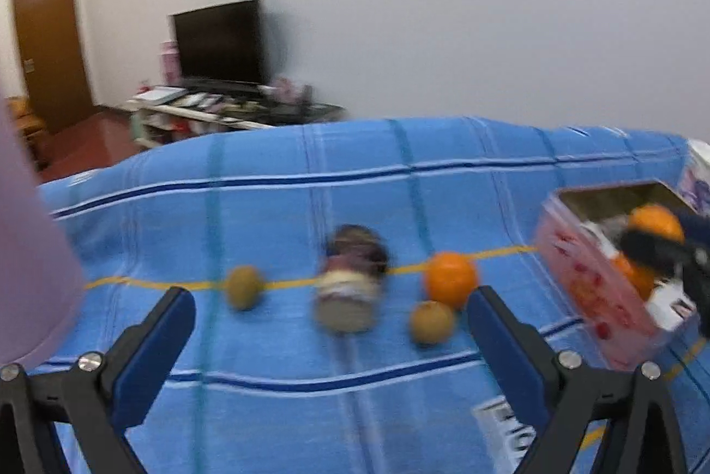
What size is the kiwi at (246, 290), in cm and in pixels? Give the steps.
Actual size ≈ 2.6 cm
Opposite edges: (229, 272), (258, 302)
Apparent size = √((258 − 229)² + (302 − 272)²) = 42 px
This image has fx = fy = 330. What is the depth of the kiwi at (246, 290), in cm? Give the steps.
Distance = focal length × actual size ÷ apparent size = 330 × 2.6 ÷ 42 = 20.4 cm
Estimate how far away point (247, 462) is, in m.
0.115
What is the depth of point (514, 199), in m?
0.260
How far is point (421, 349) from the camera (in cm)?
17.4
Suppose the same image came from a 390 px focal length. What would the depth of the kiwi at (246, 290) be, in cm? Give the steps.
Distance = focal length × actual size ÷ apparent size = 390 × 2.6 ÷ 42 = 24.1 cm
